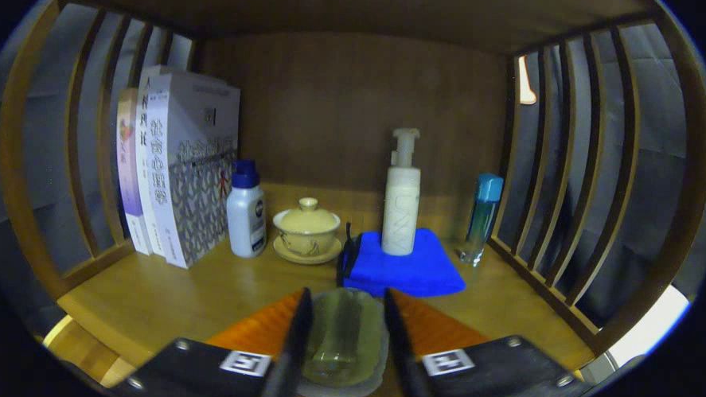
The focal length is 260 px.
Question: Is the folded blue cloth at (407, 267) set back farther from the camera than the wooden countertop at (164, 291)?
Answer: Yes.

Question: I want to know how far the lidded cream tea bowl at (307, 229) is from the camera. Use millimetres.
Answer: 288 millimetres.

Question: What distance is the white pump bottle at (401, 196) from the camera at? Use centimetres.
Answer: 31.4 centimetres.

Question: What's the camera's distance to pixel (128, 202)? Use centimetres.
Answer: 23.0 centimetres.

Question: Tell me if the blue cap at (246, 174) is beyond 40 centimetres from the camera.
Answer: No.

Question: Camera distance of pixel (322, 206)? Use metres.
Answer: 0.408 metres.

